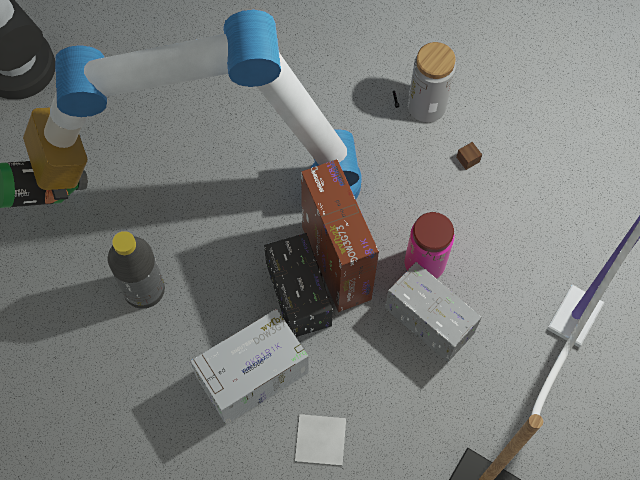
Prompt: Tell me the distance from the viewpoint to the spot at pixel (x=253, y=390). [feet] Format: JSON
Response: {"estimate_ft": 4.8}

Prompt: Find the depth of the jar at (x=431, y=81). [feet] Format: JSON
Response: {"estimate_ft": 5.2}

Prompt: What's the z-distance of the bottle at (x=136, y=270) from the camera? [feet] Format: JSON
Response: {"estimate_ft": 4.8}

Prompt: How far is it from the tile at (x=320, y=440) over to the jar at (x=431, y=81)? [feet] Format: JSON
Response: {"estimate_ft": 1.8}

Prompt: How far is it from the spot at pixel (x=253, y=390) over to the bottle at (x=136, y=270)? [feet] Format: JSON
Response: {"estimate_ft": 0.8}

Prompt: Work out how far the spot at pixel (x=429, y=318) is from the spot at pixel (x=537, y=393). [feet] Format: JSON
Response: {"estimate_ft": 0.7}

